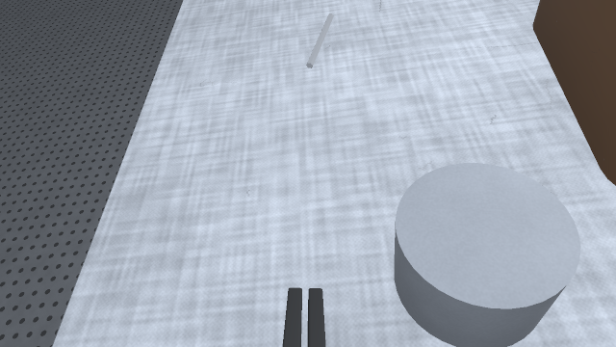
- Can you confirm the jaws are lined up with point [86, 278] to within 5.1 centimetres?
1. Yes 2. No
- 2.
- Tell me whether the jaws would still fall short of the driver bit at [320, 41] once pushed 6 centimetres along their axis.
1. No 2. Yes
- 2.
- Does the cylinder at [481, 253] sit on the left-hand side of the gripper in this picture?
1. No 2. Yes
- 1.
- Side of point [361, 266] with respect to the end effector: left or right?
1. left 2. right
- 2.
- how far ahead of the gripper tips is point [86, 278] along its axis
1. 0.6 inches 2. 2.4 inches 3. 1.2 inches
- 3.
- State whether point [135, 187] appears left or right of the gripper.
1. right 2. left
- 2.
